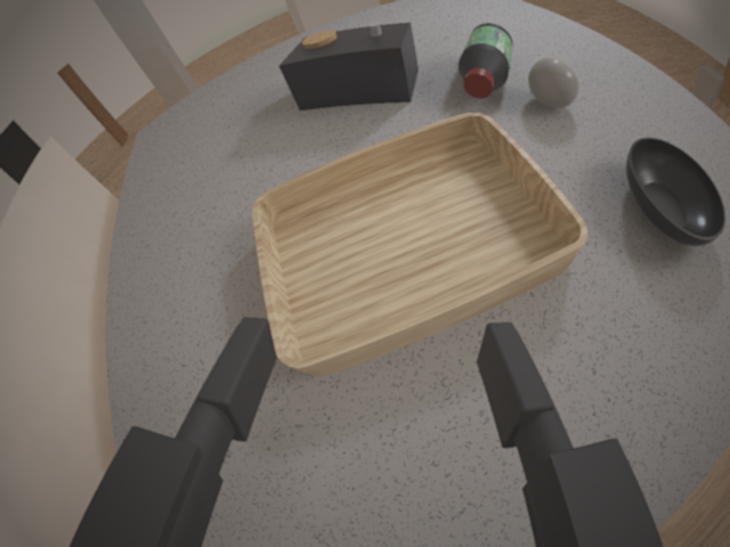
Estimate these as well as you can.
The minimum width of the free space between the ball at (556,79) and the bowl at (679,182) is 80 millimeters.
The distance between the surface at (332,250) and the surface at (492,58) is 252 millimeters.
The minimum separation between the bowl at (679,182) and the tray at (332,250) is 73 millimeters.
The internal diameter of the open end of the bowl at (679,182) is 106 millimeters.
